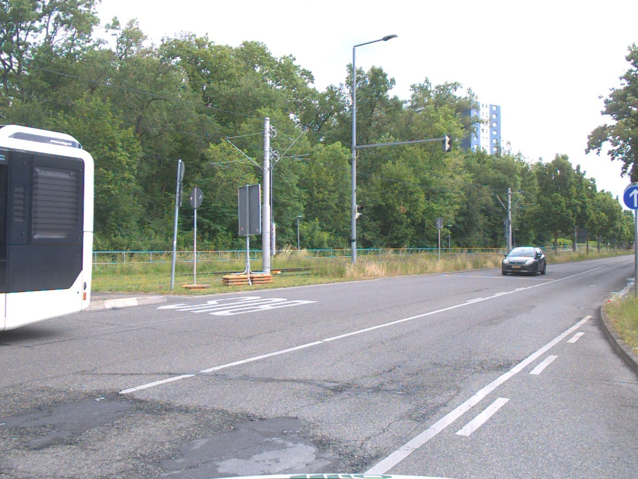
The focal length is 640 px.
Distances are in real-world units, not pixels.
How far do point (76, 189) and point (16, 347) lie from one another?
248 cm

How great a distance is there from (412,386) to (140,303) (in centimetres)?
947

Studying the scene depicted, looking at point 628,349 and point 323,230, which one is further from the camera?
point 323,230

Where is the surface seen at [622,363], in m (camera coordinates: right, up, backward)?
(4.03, -1.57, -8.64)

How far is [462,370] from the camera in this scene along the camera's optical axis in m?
7.98

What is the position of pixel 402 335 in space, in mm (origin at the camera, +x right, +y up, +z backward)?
(1425, -1562, -11082)

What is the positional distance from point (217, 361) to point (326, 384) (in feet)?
6.51

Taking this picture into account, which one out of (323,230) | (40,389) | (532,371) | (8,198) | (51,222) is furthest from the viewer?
(323,230)

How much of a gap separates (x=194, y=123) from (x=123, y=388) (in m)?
53.2

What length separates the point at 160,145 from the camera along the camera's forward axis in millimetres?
59279

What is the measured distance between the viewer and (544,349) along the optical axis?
31.7 feet

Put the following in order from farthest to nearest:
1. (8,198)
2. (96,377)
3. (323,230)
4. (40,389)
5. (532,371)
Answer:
1. (323,230)
2. (8,198)
3. (532,371)
4. (96,377)
5. (40,389)

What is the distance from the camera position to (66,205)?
10.0m

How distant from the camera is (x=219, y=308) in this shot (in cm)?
1502

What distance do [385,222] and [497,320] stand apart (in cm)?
6490

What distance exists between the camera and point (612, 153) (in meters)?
37.1

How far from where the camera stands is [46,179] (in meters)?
9.72

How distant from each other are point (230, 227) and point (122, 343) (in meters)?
47.2

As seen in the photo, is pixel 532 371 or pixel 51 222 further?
pixel 51 222

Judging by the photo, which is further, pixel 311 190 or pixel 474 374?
pixel 311 190

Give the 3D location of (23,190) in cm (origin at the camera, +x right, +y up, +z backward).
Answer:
(-427, 67, -923)

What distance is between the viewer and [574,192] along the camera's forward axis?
67864mm

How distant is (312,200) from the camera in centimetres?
6232
